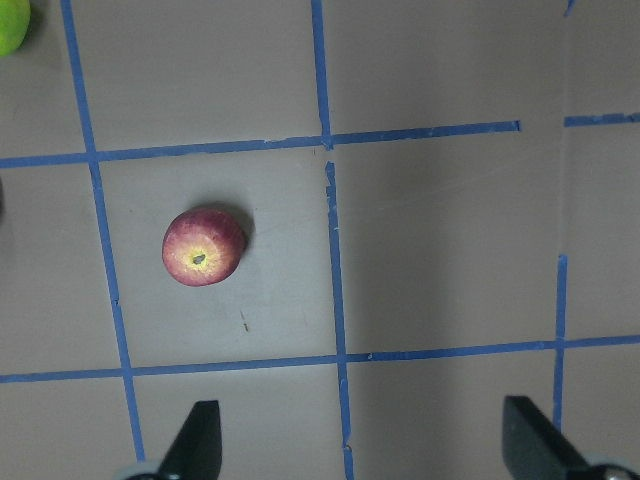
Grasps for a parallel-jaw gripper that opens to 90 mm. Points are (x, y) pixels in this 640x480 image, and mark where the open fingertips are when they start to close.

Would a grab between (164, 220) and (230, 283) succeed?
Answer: Yes

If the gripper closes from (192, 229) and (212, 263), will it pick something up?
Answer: No

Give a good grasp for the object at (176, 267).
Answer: [[174, 208], [236, 278]]

